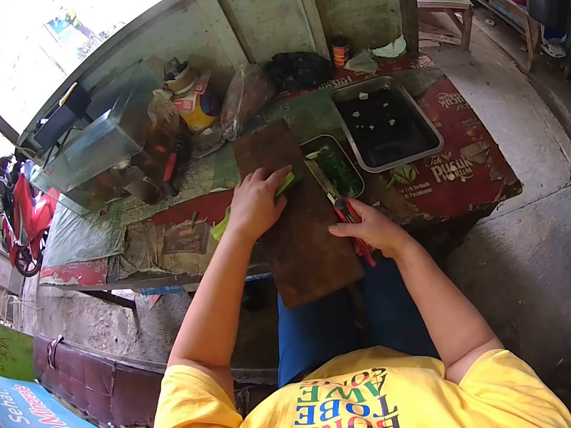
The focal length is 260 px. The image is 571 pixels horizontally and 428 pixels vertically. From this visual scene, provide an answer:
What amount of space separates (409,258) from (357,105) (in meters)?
0.471

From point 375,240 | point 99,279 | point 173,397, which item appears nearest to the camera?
point 173,397

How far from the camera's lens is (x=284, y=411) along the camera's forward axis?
0.248 metres

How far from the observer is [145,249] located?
686mm

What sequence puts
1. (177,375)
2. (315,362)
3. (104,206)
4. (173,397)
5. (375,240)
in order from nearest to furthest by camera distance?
(173,397)
(177,375)
(375,240)
(315,362)
(104,206)

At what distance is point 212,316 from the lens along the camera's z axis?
0.361 metres

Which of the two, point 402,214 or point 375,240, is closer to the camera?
point 375,240

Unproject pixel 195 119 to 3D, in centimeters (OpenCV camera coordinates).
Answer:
(-29.6, -30.0, 77.6)

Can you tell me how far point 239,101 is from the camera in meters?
0.702

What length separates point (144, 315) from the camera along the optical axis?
4.519ft

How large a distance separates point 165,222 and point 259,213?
1.349 feet

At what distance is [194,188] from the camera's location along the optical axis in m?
0.725

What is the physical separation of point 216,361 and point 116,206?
72.5 centimetres

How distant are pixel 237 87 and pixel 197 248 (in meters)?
0.471

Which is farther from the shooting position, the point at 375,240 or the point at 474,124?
the point at 474,124

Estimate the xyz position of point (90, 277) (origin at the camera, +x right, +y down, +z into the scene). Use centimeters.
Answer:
(-69.3, 23.8, 72.2)

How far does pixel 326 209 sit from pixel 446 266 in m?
0.795

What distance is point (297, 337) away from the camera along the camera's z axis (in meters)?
0.553

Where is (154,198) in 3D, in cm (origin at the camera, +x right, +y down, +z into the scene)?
(-40.3, -4.1, 73.6)

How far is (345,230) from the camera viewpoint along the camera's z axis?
1.458ft

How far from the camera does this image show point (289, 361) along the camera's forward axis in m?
0.521

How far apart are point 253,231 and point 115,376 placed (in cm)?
102.1

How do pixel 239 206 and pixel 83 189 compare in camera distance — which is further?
pixel 83 189
